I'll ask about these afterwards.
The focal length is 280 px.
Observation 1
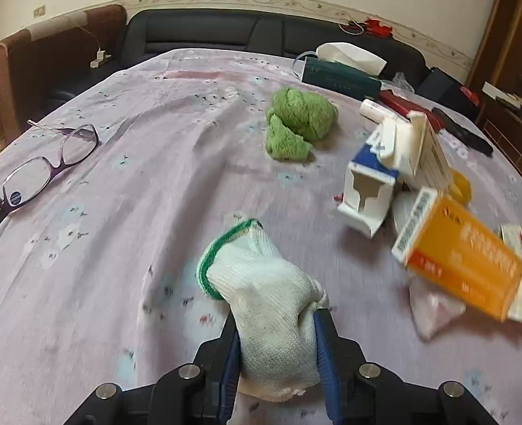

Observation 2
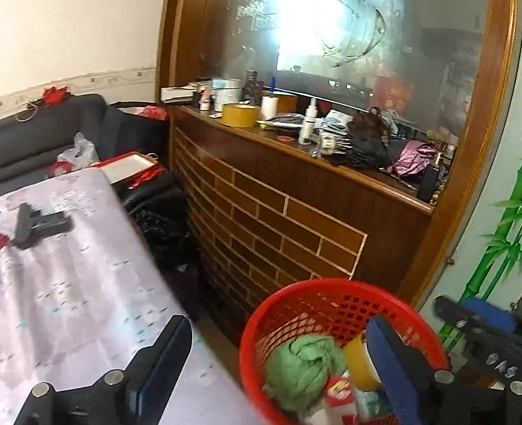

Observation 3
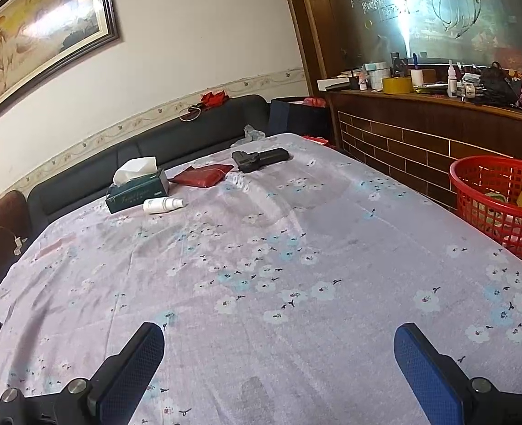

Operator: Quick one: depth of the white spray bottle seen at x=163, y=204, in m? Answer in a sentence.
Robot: Seen from the camera, the white spray bottle seen at x=163, y=204 lies at a depth of 0.518 m.
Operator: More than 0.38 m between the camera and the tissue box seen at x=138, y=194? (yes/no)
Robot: Yes
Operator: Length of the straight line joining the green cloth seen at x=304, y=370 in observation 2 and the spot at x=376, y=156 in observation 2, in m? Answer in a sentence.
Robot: As the crow flies, the green cloth seen at x=304, y=370 in observation 2 to the spot at x=376, y=156 in observation 2 is 0.403 m.
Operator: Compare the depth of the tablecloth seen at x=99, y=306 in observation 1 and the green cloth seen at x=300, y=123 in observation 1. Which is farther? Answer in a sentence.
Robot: When the tablecloth seen at x=99, y=306 in observation 1 and the green cloth seen at x=300, y=123 in observation 1 are compared by camera distance, the farther is the green cloth.
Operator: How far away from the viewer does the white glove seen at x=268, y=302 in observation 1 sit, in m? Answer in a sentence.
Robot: Seen from the camera, the white glove seen at x=268, y=302 in observation 1 lies at a depth of 0.103 m.
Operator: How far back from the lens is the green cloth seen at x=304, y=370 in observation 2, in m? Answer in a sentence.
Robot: The green cloth seen at x=304, y=370 in observation 2 lies at roughly 0.256 m from the camera.
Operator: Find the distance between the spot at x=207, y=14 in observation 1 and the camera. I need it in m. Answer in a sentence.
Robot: The camera sees the spot at x=207, y=14 in observation 1 at a depth of 1.318 m.
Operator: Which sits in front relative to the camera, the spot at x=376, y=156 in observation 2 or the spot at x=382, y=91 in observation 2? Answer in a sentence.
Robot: Between the spot at x=376, y=156 in observation 2 and the spot at x=382, y=91 in observation 2, the lens is nearest to the spot at x=376, y=156 in observation 2.
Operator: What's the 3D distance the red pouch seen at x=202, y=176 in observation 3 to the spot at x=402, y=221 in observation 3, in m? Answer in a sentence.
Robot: The Euclidean distance from the red pouch seen at x=202, y=176 in observation 3 to the spot at x=402, y=221 in observation 3 measures 0.443 m.
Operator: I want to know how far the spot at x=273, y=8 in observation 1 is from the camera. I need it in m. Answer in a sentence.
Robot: The spot at x=273, y=8 in observation 1 lies at roughly 1.386 m from the camera.
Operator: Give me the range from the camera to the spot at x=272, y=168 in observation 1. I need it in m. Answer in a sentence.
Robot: The spot at x=272, y=168 in observation 1 is at a depth of 0.265 m.
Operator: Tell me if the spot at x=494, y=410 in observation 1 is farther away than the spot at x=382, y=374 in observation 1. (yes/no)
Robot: Yes
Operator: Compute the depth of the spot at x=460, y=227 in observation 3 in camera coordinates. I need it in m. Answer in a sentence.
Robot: From where the picture was taken, the spot at x=460, y=227 in observation 3 is about 0.262 m away.
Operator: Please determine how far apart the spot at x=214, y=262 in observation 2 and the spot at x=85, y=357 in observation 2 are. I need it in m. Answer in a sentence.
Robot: The spot at x=85, y=357 in observation 2 lies at a distance from the spot at x=214, y=262 in observation 2 of about 0.804 m.
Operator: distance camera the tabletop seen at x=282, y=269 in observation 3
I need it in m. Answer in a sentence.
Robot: Looking through the camera, the tabletop seen at x=282, y=269 in observation 3 is about 0.288 m away.
